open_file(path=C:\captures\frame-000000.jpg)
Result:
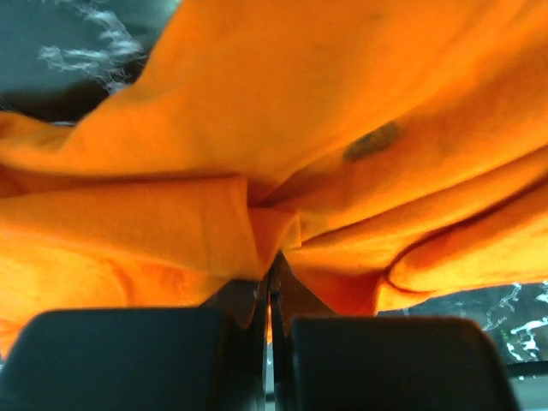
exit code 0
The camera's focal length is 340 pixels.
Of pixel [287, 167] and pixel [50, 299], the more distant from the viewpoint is pixel [50, 299].
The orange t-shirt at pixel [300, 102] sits 8.9 cm from the camera.
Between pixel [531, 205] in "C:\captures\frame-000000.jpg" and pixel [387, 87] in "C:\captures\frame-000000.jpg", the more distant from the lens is pixel [531, 205] in "C:\captures\frame-000000.jpg".
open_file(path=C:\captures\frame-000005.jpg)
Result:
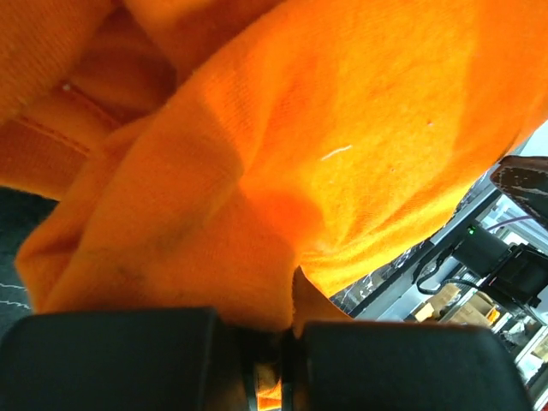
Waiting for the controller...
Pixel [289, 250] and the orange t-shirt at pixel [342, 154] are 4.4 cm apart.
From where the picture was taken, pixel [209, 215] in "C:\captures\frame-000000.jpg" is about 10.0 cm away.
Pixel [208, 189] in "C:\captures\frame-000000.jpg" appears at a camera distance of 10.2 cm.
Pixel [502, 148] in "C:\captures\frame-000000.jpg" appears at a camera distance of 9.7 cm.
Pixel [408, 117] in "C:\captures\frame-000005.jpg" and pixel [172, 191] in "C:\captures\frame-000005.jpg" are 9.4 cm apart.
